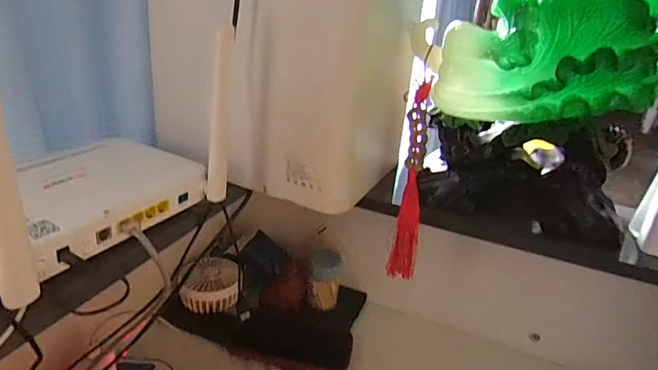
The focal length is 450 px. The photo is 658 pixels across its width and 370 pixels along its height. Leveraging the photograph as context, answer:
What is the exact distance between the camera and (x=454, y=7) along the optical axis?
159.6 cm

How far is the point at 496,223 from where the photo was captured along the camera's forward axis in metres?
0.49

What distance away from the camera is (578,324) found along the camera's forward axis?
1.915 feet

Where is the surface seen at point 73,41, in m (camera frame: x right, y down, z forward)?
(-0.274, -0.155, 0.480)

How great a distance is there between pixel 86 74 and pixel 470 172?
0.44 m

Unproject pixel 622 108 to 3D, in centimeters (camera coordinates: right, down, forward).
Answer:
(27.7, -7.3, 42.3)

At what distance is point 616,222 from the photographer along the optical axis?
46.6 centimetres

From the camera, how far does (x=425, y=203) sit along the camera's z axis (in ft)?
1.71

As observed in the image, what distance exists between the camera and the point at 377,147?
0.52 meters

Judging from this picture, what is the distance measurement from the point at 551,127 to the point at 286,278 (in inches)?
16.48

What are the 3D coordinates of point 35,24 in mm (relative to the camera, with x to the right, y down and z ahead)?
(-280, -154, 428)

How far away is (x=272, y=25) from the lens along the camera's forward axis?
427mm

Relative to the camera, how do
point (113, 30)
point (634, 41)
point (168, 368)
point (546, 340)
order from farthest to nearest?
1. point (546, 340)
2. point (168, 368)
3. point (113, 30)
4. point (634, 41)

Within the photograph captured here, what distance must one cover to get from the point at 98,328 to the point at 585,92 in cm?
55.2

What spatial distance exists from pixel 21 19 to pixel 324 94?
0.929 ft

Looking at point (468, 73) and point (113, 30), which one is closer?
point (468, 73)

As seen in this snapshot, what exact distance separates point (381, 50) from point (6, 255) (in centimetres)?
35.7

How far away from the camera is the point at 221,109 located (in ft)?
1.35

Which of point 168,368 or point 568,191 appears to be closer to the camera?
point 568,191

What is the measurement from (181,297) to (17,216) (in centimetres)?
37.8

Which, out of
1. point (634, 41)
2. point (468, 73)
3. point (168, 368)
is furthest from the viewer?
point (168, 368)

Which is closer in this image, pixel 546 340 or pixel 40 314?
pixel 40 314

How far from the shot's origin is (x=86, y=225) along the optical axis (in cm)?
34.8
